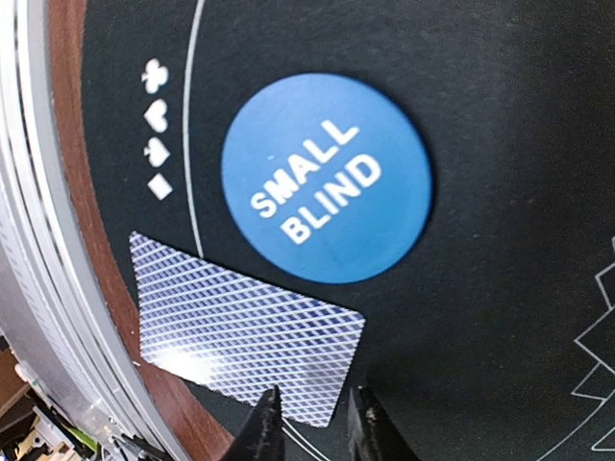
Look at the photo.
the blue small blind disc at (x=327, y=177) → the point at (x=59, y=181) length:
5.4 inches
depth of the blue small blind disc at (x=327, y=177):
2.7 inches
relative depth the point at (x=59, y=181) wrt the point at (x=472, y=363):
1.7 inches
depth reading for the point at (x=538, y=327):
2.7 inches
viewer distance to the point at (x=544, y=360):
2.8 inches
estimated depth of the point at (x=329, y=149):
2.6 inches
